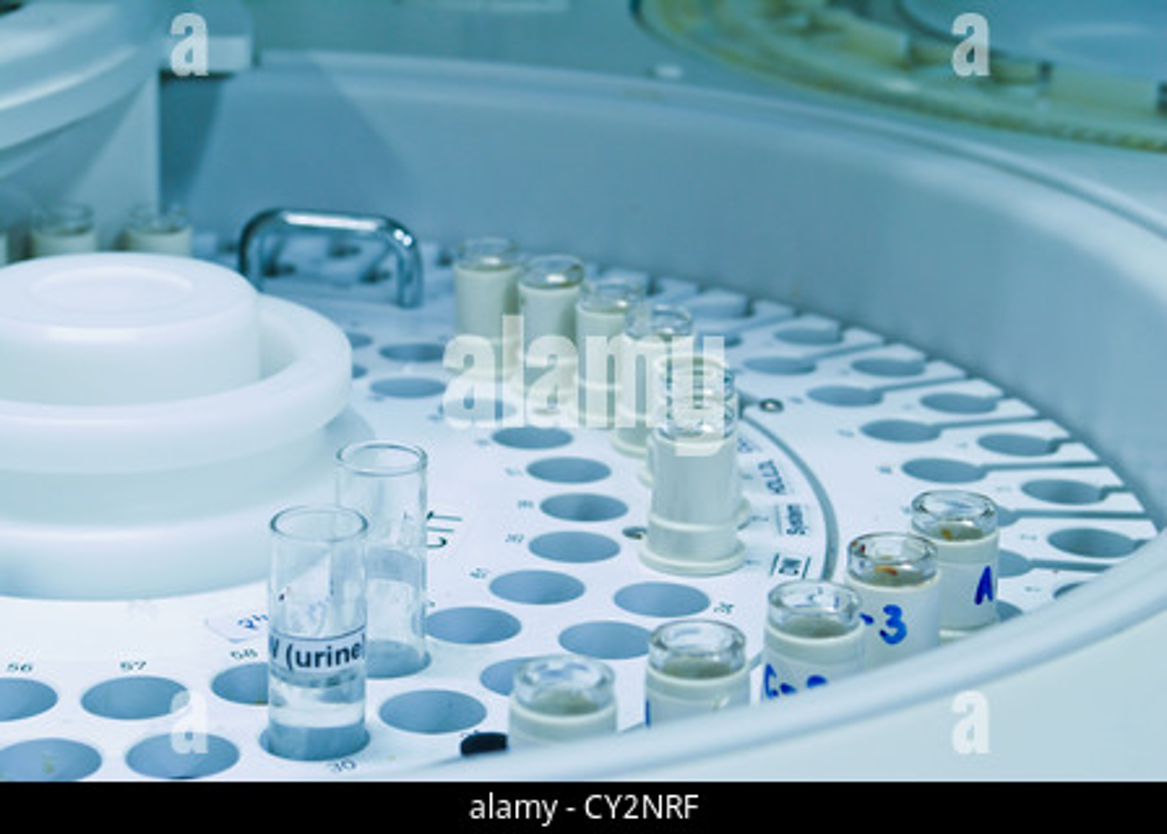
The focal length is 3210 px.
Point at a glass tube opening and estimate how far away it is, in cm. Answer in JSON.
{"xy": [696, 650], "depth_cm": 45.0}
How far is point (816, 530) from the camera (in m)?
0.56
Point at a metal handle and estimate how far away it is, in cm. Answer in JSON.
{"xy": [334, 230], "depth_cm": 66.2}
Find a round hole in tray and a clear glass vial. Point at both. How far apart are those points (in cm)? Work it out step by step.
Round hole in tray: pixel (183, 757), depth: about 47.5 cm
Clear glass vial: pixel (316, 634), depth: about 47.4 cm
Difference in the image plane: about 2.7 cm
Depth difference = 47.5 - 47.4 = 0.1 cm
Total distance = sqrt(difference in the image plane^2 + depth difference^2) = sqrt(2.7^2 + 0.1^2) = 2.7 cm
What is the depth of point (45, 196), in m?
0.65
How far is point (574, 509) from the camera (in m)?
0.57
